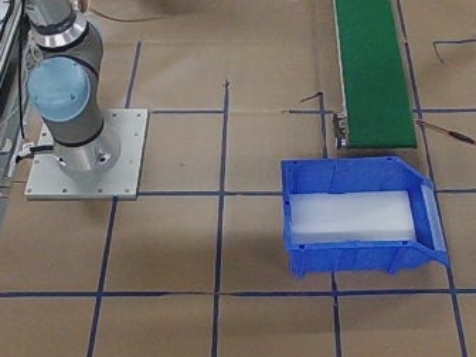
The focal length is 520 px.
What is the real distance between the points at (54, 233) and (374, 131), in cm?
74.2
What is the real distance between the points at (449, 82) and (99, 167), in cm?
89.2
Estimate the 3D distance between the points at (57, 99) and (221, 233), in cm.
42.1
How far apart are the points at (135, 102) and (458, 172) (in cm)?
80.1
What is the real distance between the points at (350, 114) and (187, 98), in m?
0.42
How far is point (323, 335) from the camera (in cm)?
102.1
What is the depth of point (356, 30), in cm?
134.7
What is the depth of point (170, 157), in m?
1.23
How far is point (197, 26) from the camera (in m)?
1.45
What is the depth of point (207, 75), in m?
1.36
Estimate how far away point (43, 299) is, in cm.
105.8
